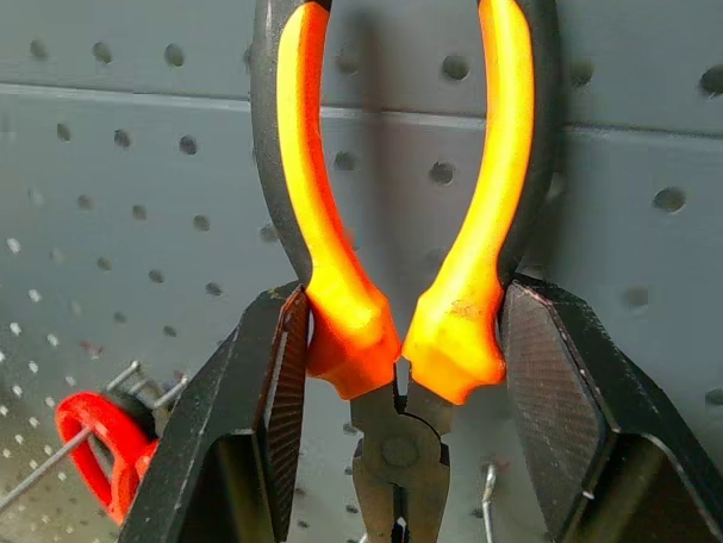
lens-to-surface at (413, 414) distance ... 9.7 centimeters
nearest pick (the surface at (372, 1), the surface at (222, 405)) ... the surface at (222, 405)
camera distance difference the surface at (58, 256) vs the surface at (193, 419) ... 11.6 centimeters
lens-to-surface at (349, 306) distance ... 8.7 centimeters
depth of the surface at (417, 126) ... 11.3 centimeters
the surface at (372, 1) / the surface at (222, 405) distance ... 9.0 centimeters
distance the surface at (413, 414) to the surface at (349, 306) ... 2.8 centimeters
